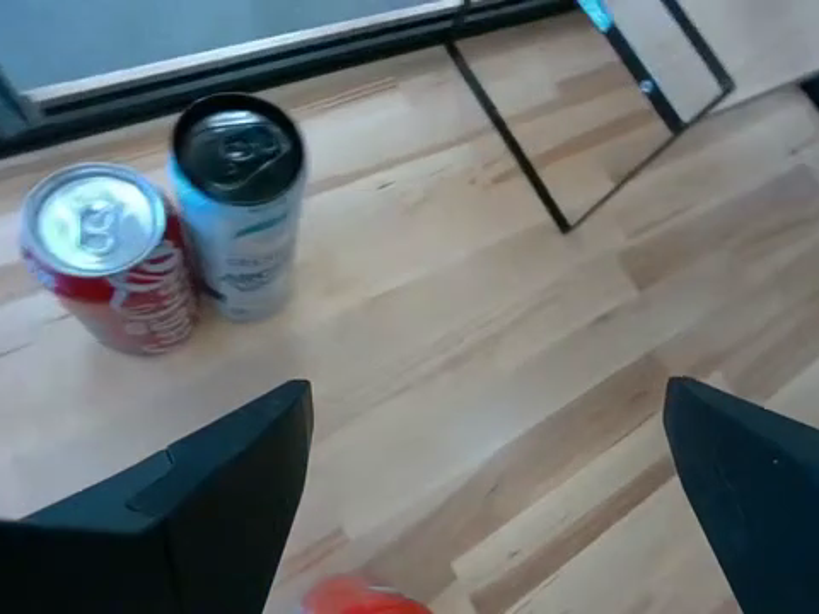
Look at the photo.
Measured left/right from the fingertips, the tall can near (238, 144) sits 9.6 cm left.
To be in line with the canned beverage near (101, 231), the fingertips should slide 15.6 cm left.
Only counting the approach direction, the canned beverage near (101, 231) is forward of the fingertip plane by 13.5 cm.
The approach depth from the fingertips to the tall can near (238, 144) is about 14.3 cm.
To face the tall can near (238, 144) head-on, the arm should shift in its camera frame up.
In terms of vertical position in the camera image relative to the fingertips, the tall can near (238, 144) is further up.
